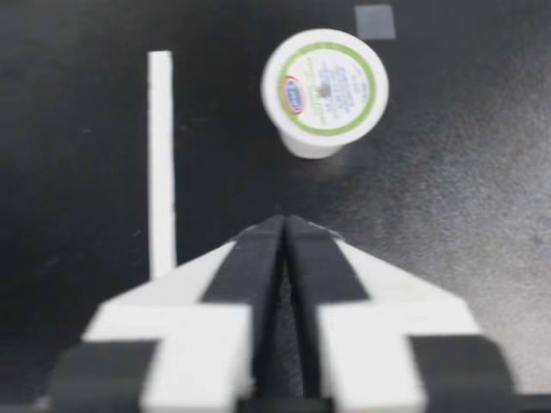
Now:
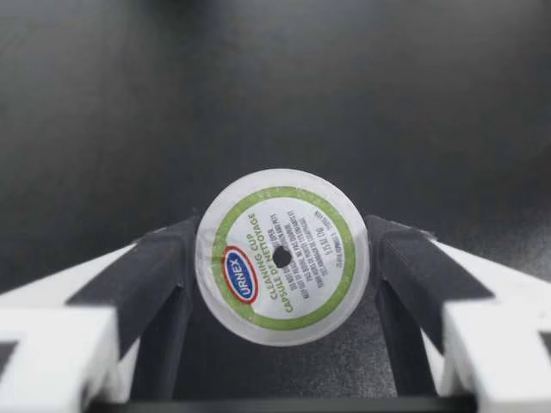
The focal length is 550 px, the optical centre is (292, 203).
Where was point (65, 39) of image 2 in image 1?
out of view
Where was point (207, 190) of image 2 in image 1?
out of view
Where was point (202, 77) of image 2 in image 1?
out of view
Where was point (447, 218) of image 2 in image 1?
[516, 20]
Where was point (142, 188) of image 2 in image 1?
out of view
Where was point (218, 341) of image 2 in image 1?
[240, 159]
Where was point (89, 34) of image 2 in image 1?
out of view
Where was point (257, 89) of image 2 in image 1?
out of view
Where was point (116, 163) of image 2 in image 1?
out of view
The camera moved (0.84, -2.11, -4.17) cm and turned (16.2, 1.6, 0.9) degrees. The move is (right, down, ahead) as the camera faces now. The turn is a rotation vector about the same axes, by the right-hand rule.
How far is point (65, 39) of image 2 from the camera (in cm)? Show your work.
In image 1: out of view, so can't triangulate
Estimated depth: about 36.5 cm
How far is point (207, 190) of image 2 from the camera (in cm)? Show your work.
In image 1: out of view, so can't triangulate
Estimated depth: about 31.9 cm
